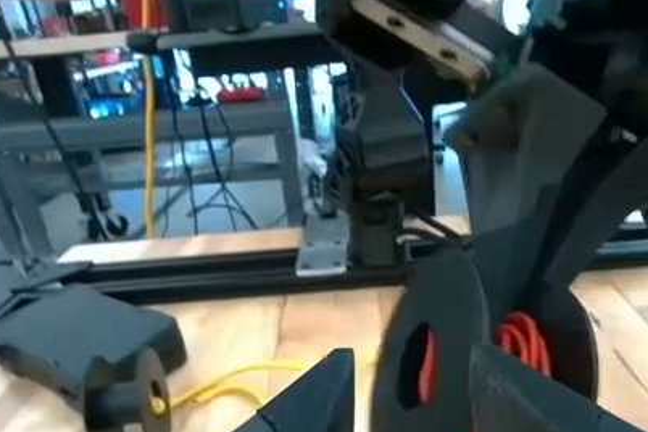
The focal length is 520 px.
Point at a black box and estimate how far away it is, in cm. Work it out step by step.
Pixel: (76, 334)
Edge pixels: (4, 367), (163, 314)
Apparent size = √((163 − 4)² + (367 − 314)²) = 168 px
Physical size ≈ 13.9 cm
Depth = focal length × physical size ÷ apparent size = 520 × 13.9 ÷ 168 = 43.0 cm
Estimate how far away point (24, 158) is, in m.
2.195
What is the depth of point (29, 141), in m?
2.018
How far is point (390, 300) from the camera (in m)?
0.496
